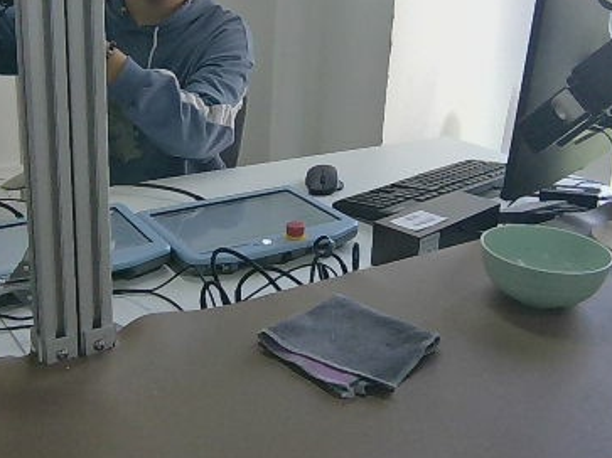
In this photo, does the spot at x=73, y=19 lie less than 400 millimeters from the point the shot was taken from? Nope
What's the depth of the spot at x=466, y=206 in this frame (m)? 1.22 meters
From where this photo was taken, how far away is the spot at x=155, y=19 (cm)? 151 centimeters
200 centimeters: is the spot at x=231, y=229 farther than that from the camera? Nope
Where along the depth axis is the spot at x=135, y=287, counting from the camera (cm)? 105 centimeters
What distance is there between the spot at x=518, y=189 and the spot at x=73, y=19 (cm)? 68 centimeters
